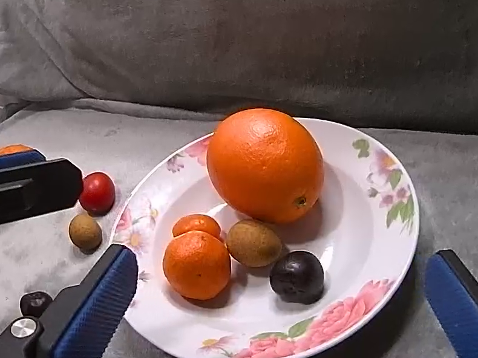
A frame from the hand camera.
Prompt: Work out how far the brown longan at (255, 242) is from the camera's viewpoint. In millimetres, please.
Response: 194 millimetres

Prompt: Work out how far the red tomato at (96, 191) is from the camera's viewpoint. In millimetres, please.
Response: 266 millimetres

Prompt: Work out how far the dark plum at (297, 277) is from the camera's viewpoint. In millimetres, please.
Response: 176 millimetres

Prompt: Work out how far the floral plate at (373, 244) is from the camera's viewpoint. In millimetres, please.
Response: 187 millimetres

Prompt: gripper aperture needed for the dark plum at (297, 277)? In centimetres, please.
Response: 2.8 centimetres

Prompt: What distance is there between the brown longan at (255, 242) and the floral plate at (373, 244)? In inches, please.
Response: 2.5 inches

